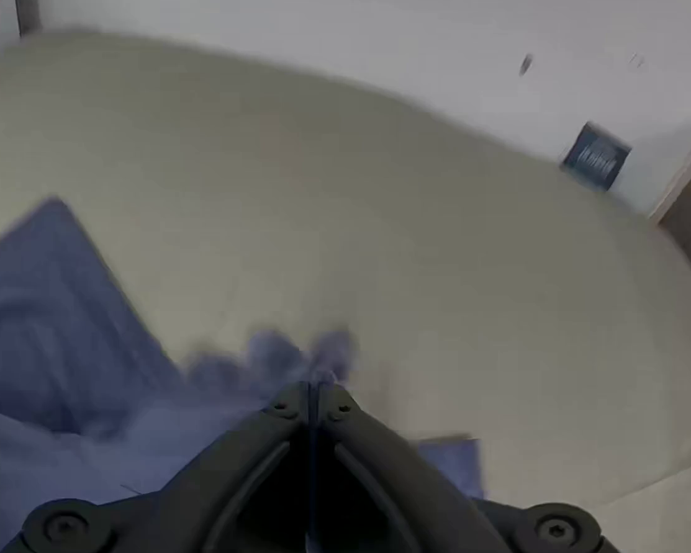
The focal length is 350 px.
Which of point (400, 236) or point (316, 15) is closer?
point (400, 236)

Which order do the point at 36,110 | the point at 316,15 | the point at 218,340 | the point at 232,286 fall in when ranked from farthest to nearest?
1. the point at 316,15
2. the point at 36,110
3. the point at 232,286
4. the point at 218,340

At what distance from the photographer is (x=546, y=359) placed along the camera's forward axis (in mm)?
416

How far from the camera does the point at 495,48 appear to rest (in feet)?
2.173

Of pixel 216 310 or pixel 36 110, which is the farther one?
pixel 36 110

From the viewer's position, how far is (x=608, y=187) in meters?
0.821

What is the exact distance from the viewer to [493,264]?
0.518 m

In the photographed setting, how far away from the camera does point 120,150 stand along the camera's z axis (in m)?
0.478

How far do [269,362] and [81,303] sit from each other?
0.698ft

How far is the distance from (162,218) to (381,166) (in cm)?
40.2

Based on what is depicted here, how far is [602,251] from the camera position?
2.107 feet

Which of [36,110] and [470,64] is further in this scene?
[470,64]

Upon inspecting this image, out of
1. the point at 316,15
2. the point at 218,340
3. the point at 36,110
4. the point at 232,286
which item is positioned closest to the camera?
the point at 218,340

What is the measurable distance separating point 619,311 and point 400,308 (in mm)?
439

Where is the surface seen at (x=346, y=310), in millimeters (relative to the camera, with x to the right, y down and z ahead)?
(2, 38, 398)

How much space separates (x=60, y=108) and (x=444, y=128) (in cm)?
91.3

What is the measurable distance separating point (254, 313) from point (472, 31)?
30.32 inches

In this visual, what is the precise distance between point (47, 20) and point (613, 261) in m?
1.929

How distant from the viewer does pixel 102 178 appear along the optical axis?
427 millimetres

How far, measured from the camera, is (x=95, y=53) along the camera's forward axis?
2.468 ft

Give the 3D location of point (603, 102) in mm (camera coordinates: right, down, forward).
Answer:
(670, -412, 672)

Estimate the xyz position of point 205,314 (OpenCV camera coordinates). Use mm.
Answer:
(-144, 42, 346)

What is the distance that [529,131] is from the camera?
785mm
